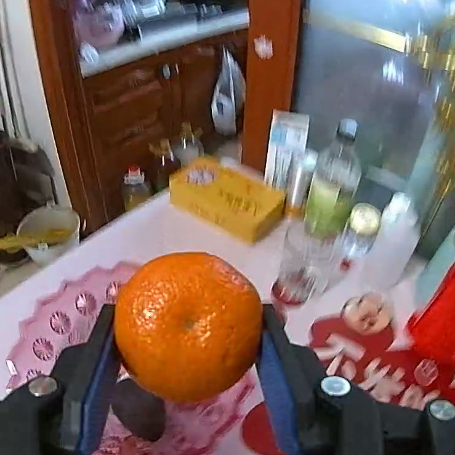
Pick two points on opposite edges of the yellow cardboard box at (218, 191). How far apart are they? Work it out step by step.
Physical size ≈ 19.9 cm
Edges: (177, 171), (279, 222)
Size in the image = sqrt((279 - 177)^2 + (222 - 171)^2) = 114 px
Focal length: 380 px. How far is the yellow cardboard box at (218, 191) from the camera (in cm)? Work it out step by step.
Distance = focal length * physical size / size in the image = 380 * 19.9 / 114 = 66.3 cm
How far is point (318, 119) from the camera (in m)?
0.613
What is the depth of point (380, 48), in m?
0.474
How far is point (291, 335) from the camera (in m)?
0.470
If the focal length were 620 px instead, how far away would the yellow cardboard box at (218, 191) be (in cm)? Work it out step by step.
Distance = focal length * physical size / size in the image = 620 * 19.9 / 114 = 108.2 cm
